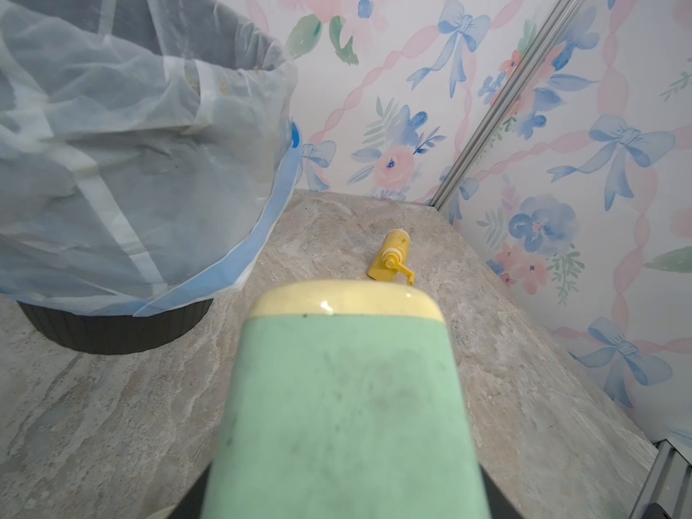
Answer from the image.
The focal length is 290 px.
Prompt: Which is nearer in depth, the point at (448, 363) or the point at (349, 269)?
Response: The point at (448, 363)

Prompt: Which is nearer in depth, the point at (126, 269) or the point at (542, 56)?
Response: The point at (126, 269)

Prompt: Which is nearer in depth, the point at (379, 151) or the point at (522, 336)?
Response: The point at (522, 336)

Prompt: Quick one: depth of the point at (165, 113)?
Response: 13.5 centimeters

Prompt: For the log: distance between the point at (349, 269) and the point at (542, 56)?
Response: 69.9 centimeters

